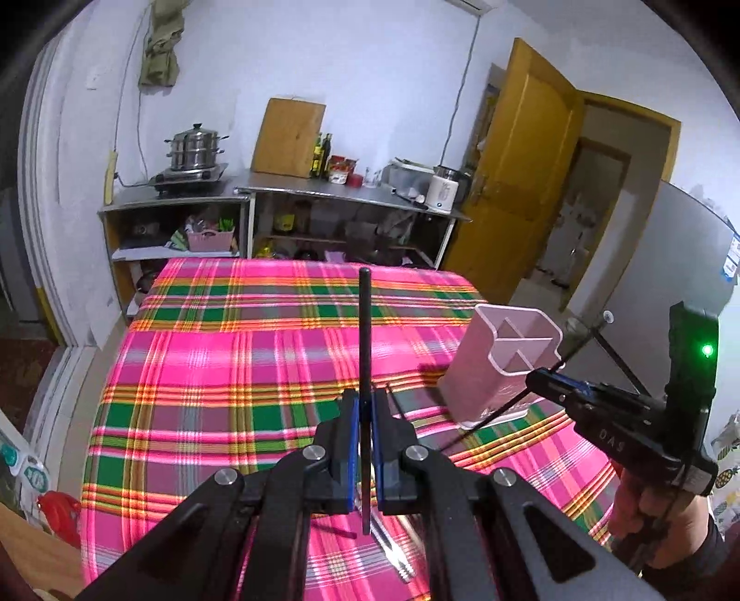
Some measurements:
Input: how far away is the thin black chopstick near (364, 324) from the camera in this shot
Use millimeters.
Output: Estimated at 113 mm.
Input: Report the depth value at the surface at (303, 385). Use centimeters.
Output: Roughly 35.8 cm from the viewpoint.
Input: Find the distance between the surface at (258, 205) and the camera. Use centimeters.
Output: Close to 132.5 cm.
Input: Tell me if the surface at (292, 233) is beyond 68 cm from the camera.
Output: Yep.
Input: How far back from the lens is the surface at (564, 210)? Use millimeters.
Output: Looks like 2832 mm.
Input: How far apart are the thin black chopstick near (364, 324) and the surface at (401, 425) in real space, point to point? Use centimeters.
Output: About 4.2 cm.
